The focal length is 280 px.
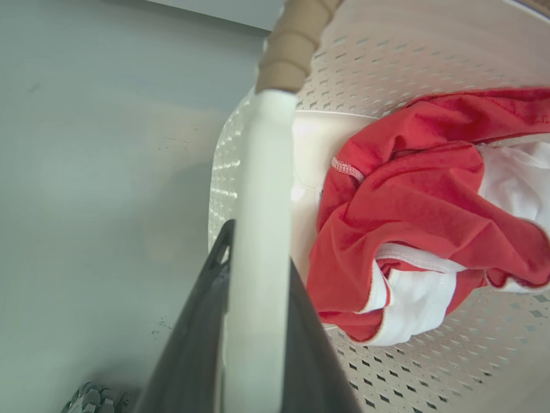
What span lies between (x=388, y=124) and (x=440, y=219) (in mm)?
71

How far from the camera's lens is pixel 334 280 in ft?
0.60

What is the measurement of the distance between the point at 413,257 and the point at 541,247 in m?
0.07

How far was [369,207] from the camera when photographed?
0.19 meters

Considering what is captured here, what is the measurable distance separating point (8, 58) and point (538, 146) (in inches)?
20.12

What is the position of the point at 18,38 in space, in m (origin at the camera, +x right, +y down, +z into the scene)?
(-0.293, -0.195, 0.288)

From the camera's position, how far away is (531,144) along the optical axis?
212mm

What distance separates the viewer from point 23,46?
11.38 inches

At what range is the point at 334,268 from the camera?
18.4 centimetres

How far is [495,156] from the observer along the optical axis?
0.21 metres

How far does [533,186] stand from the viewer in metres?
0.20

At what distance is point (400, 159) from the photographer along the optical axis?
0.20 m

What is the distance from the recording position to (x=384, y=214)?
0.19 meters

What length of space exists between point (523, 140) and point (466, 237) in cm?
11.1

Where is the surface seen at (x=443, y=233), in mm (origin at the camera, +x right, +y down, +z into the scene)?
(96, 15, 168)

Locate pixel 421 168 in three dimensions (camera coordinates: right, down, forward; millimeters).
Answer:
(98, -25, 198)

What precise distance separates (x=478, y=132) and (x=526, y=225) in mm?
72
